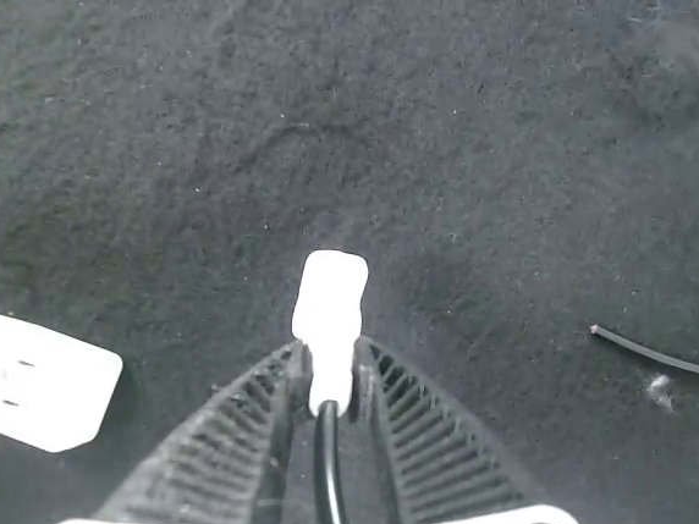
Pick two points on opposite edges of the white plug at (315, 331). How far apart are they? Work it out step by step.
Real size ≈ 1.7 cm
Edges: (292, 329), (358, 337)
Size in the image = √((358 - 292)² + (337 - 329)²) = 66 px
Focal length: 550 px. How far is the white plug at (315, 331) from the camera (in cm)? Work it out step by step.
Depth = focal length · real size / size in the image = 550 · 1.7 / 66 = 14.2 cm
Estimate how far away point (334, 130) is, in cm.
18.6
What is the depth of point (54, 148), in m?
0.183
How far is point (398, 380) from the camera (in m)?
0.115
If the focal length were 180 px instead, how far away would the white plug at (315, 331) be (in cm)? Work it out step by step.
Depth = focal length · real size / size in the image = 180 · 1.7 / 66 = 4.6 cm
